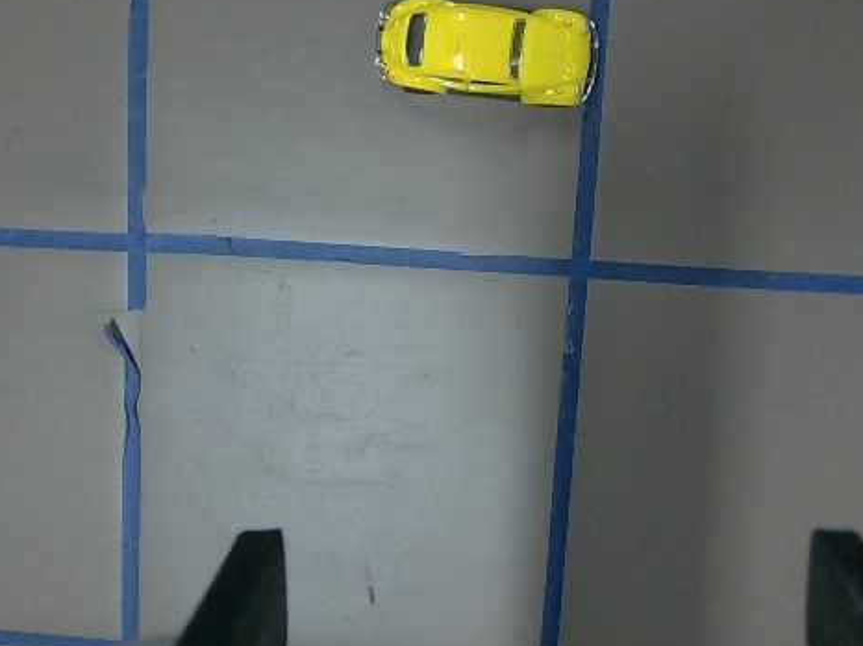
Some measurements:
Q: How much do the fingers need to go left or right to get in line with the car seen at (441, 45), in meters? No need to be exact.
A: Left: 0.03 m
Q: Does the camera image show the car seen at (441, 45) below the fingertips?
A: No
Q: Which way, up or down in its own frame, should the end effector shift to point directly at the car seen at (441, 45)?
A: Up
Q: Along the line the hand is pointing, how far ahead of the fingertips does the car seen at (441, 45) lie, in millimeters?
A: Around 269 mm
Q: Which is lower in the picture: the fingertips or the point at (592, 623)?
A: The point at (592, 623)
